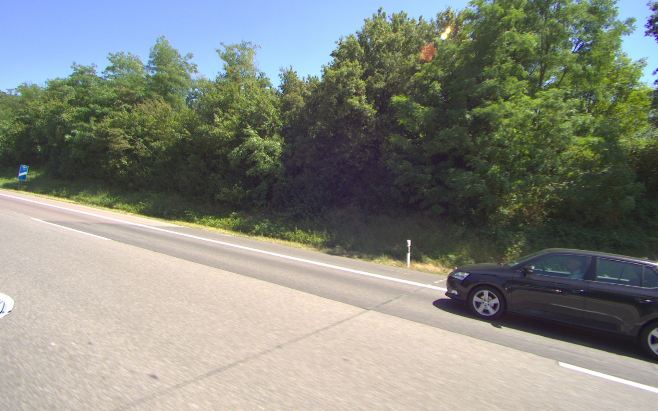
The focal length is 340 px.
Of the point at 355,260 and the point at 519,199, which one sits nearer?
the point at 355,260

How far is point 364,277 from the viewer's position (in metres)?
9.34

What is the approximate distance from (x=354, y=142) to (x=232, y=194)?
365 inches

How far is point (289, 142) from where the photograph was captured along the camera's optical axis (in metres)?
23.8

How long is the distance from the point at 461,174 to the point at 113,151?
1062 inches

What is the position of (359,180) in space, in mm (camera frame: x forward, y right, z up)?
(20557, 1745, 2018)

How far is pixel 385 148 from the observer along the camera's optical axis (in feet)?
60.4

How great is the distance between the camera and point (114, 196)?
30469 millimetres

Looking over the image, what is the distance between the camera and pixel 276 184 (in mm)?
23022

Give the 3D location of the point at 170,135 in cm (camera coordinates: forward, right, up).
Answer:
(2888, -1369, 648)

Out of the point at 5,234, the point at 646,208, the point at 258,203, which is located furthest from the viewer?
the point at 258,203

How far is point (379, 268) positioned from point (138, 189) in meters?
26.6

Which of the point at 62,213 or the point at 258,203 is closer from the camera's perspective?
the point at 62,213

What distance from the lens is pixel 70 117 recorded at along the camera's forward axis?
38048 millimetres

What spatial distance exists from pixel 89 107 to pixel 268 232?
30.7 meters

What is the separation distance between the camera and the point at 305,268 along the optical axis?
9.71 m

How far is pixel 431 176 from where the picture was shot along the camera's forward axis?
1658 centimetres

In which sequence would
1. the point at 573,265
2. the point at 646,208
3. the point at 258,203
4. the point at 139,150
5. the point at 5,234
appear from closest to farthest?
1. the point at 573,265
2. the point at 5,234
3. the point at 646,208
4. the point at 258,203
5. the point at 139,150

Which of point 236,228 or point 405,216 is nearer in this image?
point 405,216

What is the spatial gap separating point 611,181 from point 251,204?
63.8 ft

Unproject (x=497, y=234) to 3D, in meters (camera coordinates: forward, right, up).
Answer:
(15.36, 7.60, -0.87)

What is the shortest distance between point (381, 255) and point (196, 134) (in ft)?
67.5

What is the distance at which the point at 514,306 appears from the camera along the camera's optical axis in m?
5.97
